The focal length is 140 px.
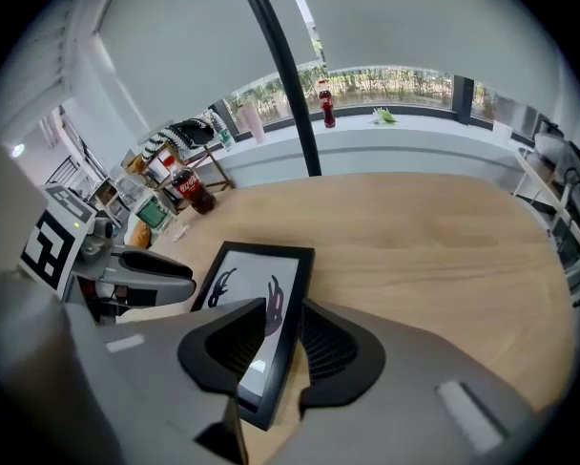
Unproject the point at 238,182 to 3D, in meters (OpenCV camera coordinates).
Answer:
(-0.423, -0.407, 1.100)

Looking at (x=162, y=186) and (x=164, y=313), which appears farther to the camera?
(x=162, y=186)

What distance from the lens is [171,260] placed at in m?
0.160

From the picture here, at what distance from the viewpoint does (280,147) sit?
745mm

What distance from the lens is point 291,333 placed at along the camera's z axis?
4.83 inches

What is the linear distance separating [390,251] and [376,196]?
0.098 meters

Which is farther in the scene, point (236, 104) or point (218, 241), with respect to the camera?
point (236, 104)

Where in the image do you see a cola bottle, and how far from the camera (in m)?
[189,191], 0.275 m

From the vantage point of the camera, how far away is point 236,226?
26.1 centimetres

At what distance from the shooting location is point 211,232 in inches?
10.94

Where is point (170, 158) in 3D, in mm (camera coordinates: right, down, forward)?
(-253, -158, 229)

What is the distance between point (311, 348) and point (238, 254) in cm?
15.7

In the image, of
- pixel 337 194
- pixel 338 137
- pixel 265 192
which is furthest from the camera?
pixel 338 137

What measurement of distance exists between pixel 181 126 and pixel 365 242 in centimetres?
108.8

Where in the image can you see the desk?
[429, 245]

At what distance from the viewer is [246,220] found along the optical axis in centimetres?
26.3

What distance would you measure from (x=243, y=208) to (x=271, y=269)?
6.66 inches

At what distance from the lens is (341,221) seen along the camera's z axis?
0.195m

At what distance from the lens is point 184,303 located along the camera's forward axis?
0.191 metres
